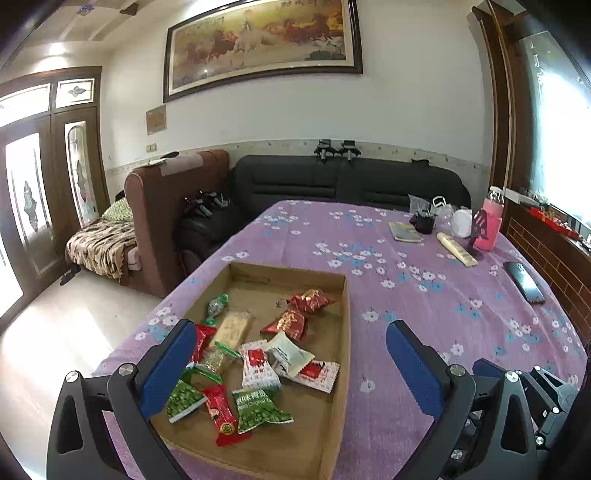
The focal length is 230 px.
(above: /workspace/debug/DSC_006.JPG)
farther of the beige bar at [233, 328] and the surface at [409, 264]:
surface at [409, 264]
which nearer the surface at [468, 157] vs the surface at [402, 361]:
surface at [402, 361]
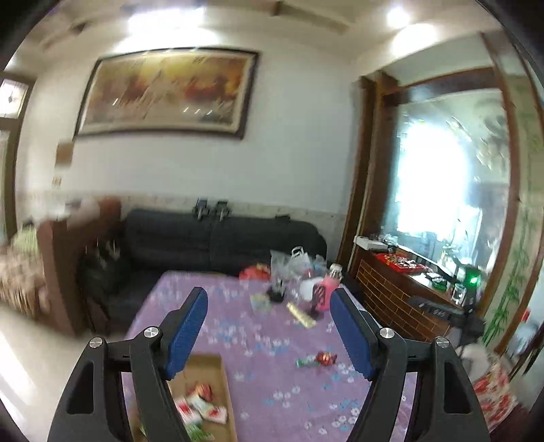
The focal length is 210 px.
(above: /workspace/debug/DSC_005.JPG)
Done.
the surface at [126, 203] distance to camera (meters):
1.68
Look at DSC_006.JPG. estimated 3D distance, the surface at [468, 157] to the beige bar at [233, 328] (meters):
2.09
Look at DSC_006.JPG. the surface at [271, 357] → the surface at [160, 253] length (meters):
1.31
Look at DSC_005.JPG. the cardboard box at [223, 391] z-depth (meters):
0.39
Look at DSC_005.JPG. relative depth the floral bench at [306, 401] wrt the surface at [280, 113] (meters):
-1.37
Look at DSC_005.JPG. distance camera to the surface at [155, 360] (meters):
0.07
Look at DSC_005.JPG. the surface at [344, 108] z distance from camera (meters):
1.85
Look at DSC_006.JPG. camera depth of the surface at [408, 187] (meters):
1.41
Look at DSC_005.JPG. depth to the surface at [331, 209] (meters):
2.14
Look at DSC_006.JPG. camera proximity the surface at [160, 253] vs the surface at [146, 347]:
surface at [146, 347]
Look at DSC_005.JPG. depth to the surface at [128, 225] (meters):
1.52
